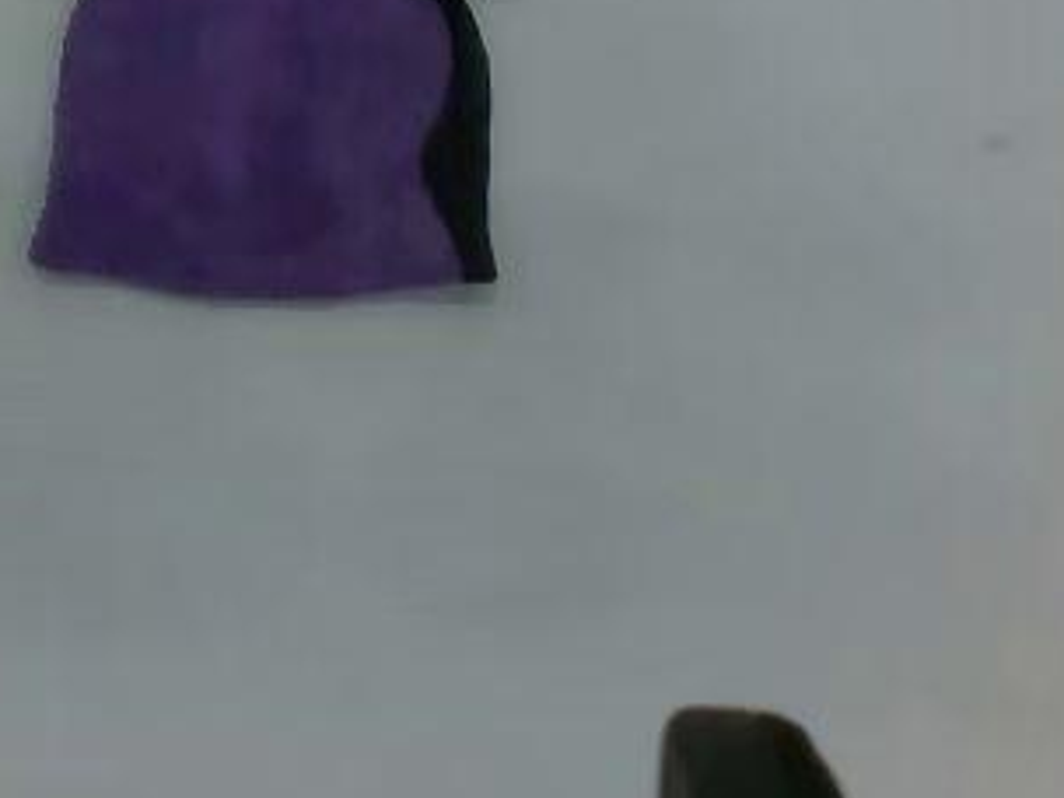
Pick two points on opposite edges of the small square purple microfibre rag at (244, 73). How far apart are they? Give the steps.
Physical size ≈ 11.6 cm
Edge pixels: (64, 45), (489, 111)
Apparent size = √((489 - 64)² + (111 - 45)²) = 430 px
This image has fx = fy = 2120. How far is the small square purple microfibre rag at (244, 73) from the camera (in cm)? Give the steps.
Distance from the camera = focal length × physical size / apparent size = 2120 × 11.6 / 430 = 57.2 cm
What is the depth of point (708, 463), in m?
0.517
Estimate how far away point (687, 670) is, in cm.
49.1
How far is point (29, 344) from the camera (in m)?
0.534
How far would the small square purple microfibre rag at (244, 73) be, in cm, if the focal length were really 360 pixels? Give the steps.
Distance from the camera = focal length × physical size / apparent size = 360 × 11.6 / 430 = 9.7 cm
